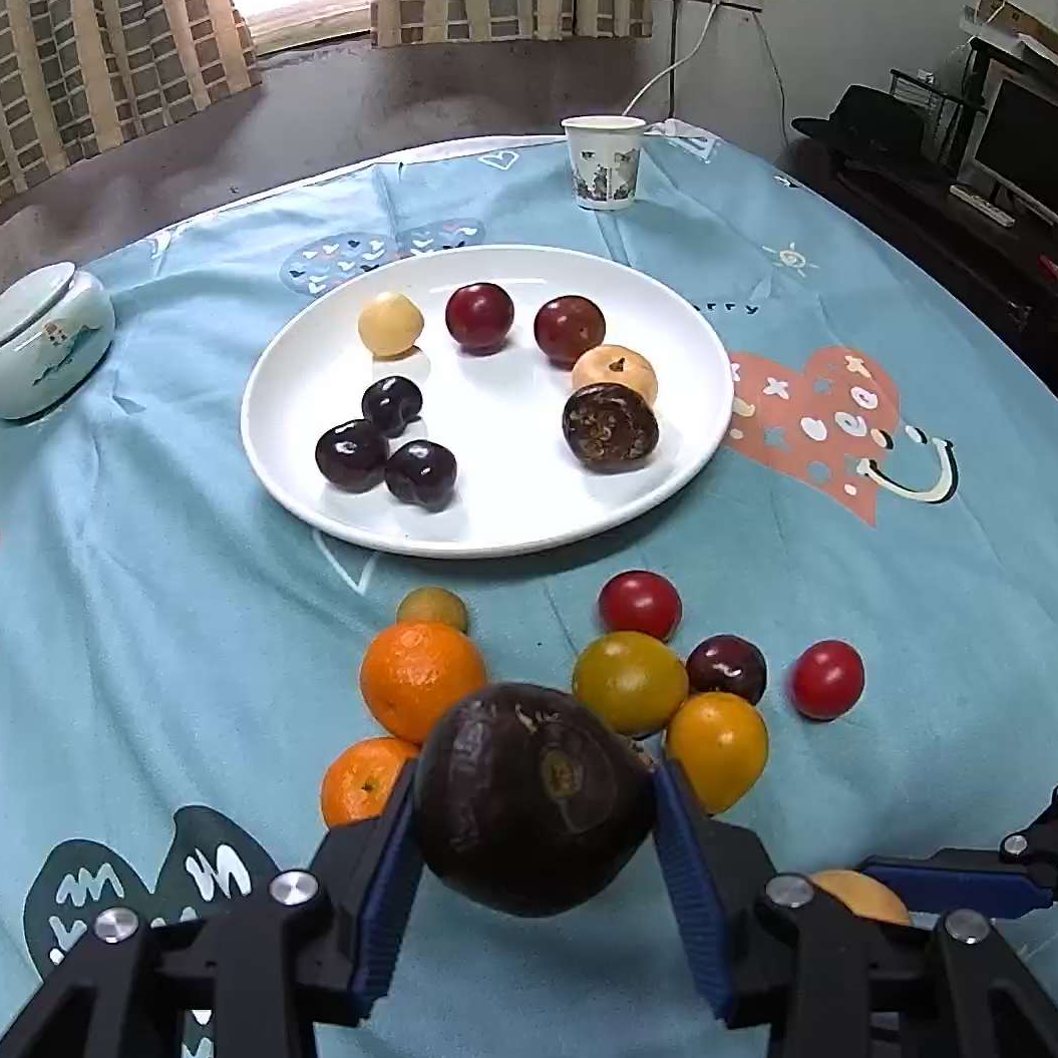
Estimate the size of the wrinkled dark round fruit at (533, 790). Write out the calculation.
Actual span ≈ 4.1 cm
Opposite edges: (451, 889), (597, 716)
Apparent span = √((597 - 451)² + (889 - 716)²) = 226 px
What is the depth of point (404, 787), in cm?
10.8
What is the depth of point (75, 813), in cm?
20.4
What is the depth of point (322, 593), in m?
0.26
